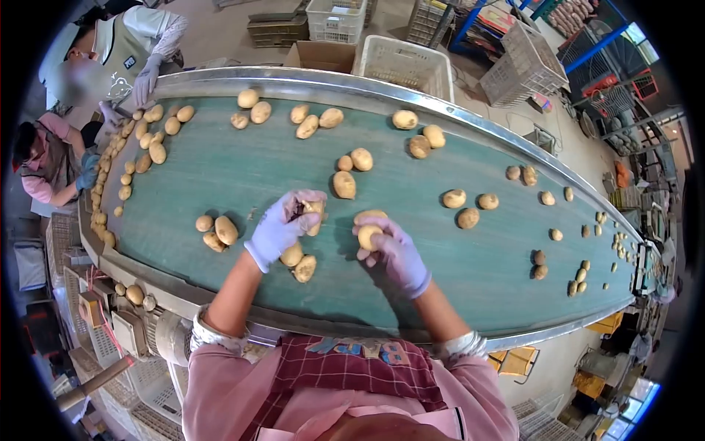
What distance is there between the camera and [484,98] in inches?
66.49

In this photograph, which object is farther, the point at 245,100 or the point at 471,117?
the point at 471,117

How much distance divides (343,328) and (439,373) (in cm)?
24.1

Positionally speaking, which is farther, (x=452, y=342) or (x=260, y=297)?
(x=260, y=297)

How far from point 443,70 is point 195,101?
3.050ft

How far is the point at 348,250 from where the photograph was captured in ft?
1.51

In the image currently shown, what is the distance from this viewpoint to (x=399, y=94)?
17.80 inches

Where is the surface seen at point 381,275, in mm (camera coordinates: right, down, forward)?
(58, 113, 454)

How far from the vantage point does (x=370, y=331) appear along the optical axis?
440 mm

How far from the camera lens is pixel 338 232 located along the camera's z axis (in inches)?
18.18

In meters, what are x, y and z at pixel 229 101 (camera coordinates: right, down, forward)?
(-0.310, -0.299, 0.448)

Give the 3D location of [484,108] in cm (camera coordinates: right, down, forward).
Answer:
(123.9, -106.4, 169.8)

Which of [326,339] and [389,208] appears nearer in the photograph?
[326,339]

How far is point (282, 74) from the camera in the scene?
41.9cm

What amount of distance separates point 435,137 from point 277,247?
39.9 cm

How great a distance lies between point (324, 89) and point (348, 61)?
555 millimetres

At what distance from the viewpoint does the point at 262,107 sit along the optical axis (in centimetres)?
42.6

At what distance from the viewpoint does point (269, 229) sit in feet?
1.05

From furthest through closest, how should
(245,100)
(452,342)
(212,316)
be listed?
1. (245,100)
2. (452,342)
3. (212,316)

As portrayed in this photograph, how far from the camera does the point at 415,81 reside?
97.3 centimetres

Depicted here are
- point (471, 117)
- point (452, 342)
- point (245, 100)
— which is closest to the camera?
point (452, 342)

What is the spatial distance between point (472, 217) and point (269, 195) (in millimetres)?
449

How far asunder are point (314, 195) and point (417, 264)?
0.658 ft
